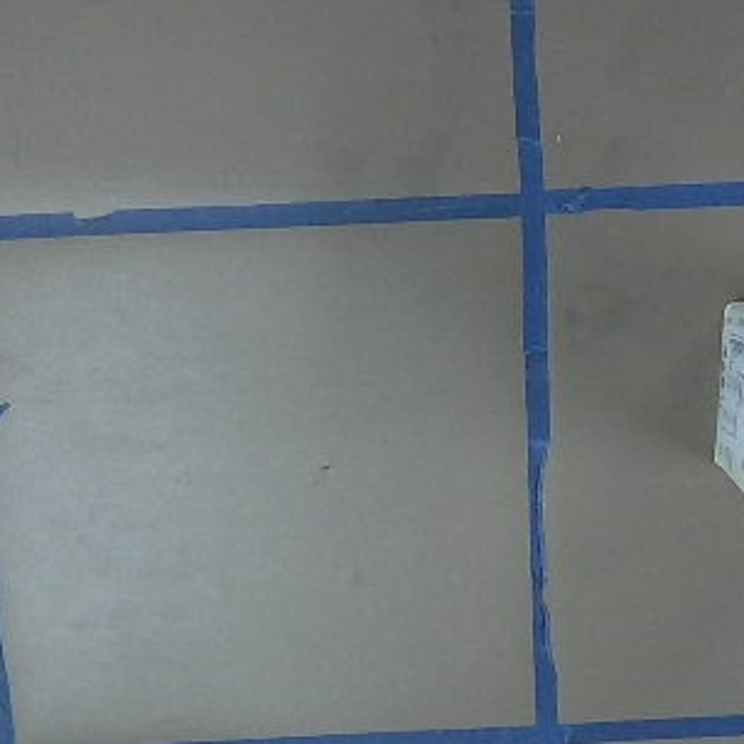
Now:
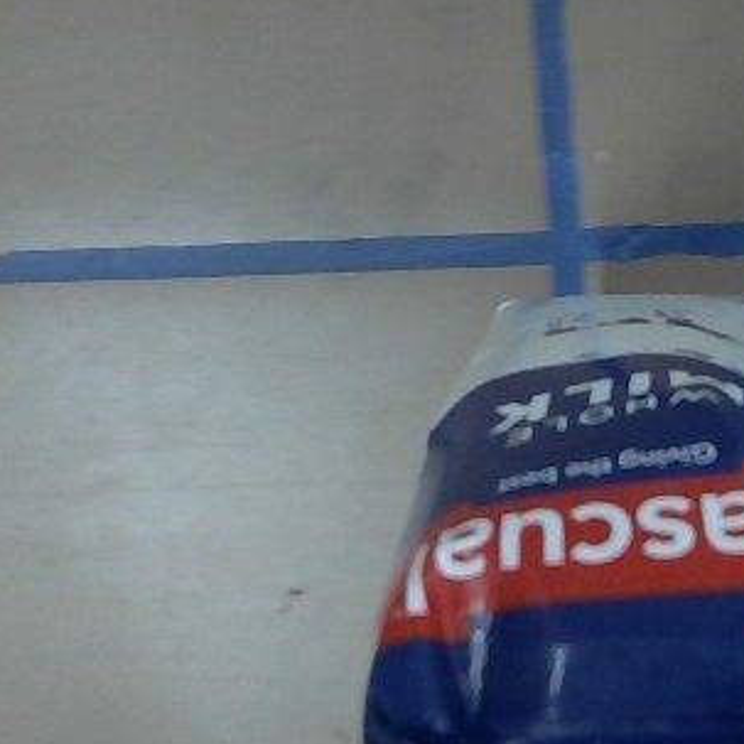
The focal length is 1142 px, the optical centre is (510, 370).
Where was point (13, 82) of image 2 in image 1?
[125, 82]
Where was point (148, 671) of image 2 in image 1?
[207, 538]
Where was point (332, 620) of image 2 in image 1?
[354, 490]
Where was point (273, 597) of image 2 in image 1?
[309, 474]
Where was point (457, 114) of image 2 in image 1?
[455, 109]
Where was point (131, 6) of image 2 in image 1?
[218, 29]
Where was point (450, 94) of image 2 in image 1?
[450, 96]
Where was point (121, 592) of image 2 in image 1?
[188, 475]
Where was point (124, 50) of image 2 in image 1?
[211, 61]
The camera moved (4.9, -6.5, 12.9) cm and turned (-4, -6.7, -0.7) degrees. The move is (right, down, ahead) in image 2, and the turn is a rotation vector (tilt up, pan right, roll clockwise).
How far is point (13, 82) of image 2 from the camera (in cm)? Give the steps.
Match in image 1: (125, 82)
Lens distortion: small
Without the rotation = (125, 82) rotated by (4, 6.7, 0.7) degrees = (267, 2)
Shift in x = 267 - 13 = 254 px
Pixels from centre = 267 - 510 = -243 px
Depth = (focal length * move right - pixels from centre * move ahead) / shift = (1142 * 4.9 - (-243) * 12.9) / 254 = (5595.8 - (-3134.7)) / 254 = 8730.5 / 254 = 34.4 cm
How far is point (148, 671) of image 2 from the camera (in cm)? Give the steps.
Match in image 1: (207, 538)
Lens distortion: small
Without the rotation = (207, 538) rotated by (4, 6.7, 0.7) degrees = (347, 451)
Shift in y = 451 - 671 = -220 px
Pixels from centre = 451 - 370 = 81 px
Depth = (focal length * move down - pixels from centre * move ahead) / shift = (1142 * (-6.5) - 81 * 12.9) / (-220) = (-7423 - 1044.9) / (-220) = -8467.9 / (-220) = 38.5 cm
